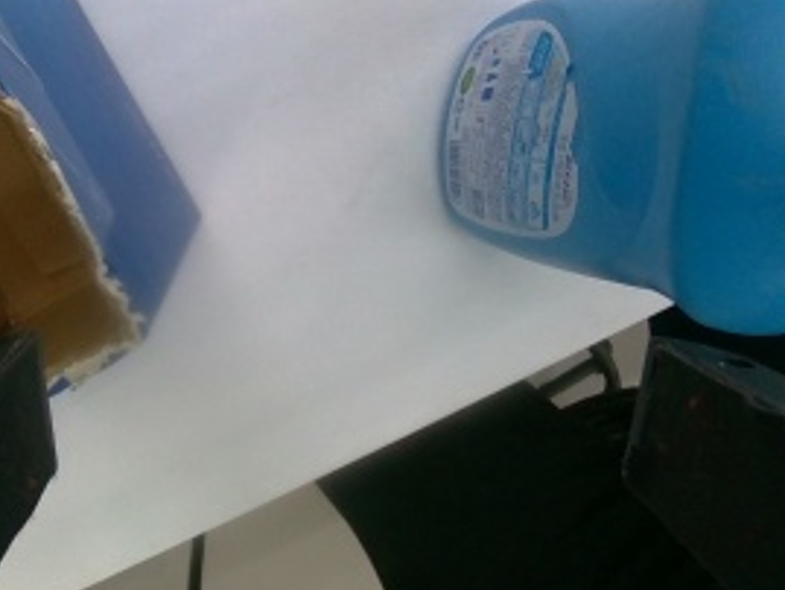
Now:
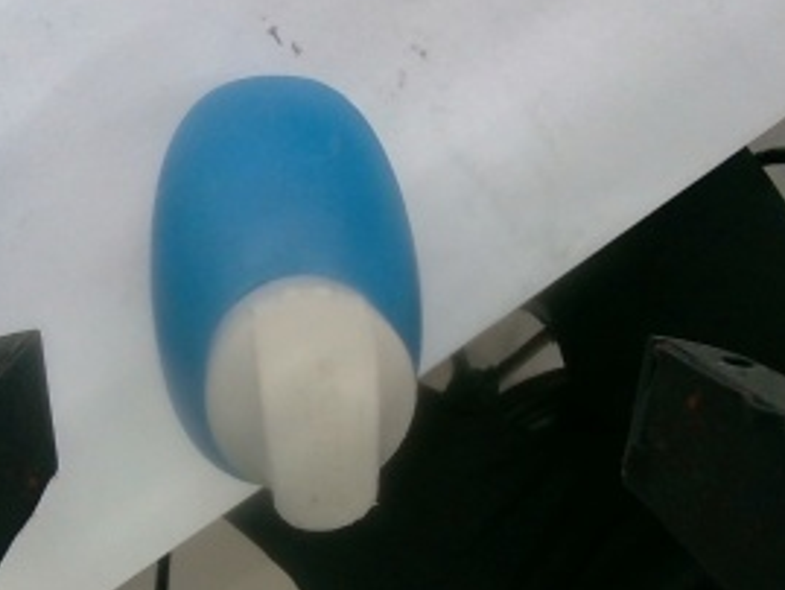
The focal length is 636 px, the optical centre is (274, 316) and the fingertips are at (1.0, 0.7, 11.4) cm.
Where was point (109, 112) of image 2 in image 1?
[388, 6]
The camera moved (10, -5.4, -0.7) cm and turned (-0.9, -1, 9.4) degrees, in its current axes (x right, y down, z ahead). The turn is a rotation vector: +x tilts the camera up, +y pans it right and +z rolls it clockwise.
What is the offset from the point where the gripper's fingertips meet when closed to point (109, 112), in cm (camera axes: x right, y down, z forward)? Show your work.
In image 1: (388, 6)
Lens distortion: small
With the camera's turn undone = (388, 6) rotated by (0.9, 1, -9.4) degrees = (347, -23)
Disparity in x = 347 - 109 = 238 px
Pixels from centre = 347 - 274 = 73 px
Depth = (focal length * move right - pixels from centre * move ahead) / disparity = (636 * 10 - 73 * (-0.7)) / 238 = (6360 - (-51.1)) / 238 = 6411.1 / 238 = 26.9 cm
Right of the camera = (x - centre x) * depth / focal length = (109 - 274) * 26.9 / 636 = -7.0 cm
Down from the camera = (y - centre y) * depth / focal length = (112 - 316) * 26.9 / 636 = -8.6 cm
From the fingertips = (right, down, depth) - fingertips = (-7.0, -8.6, 26.9) - (1.0, 0.7, 11.4) = (-8.0, -9.3, 15.5) cm
Between the fingers? no
